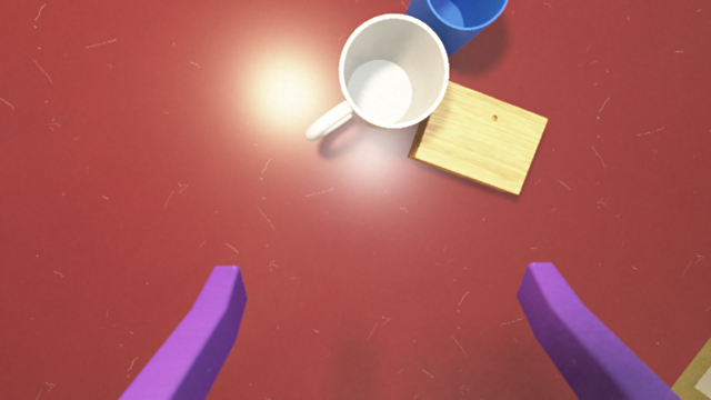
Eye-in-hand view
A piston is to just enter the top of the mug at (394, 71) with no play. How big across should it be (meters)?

0.070

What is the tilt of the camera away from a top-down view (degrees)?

7

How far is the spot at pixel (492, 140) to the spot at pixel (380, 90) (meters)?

0.107

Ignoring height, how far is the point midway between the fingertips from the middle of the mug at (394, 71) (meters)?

0.100

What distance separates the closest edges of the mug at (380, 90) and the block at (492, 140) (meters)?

0.009

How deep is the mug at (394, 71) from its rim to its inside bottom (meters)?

0.085

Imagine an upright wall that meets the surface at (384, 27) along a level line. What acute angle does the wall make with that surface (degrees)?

2

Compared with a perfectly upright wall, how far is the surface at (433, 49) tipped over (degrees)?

2

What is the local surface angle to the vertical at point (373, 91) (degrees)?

90

